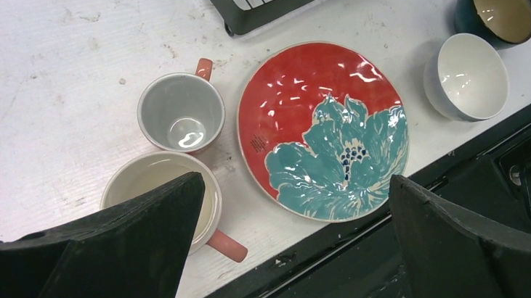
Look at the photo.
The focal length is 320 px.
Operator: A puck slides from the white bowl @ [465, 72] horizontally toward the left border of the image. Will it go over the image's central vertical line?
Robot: yes
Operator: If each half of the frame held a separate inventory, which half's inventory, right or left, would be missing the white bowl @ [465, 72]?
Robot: left
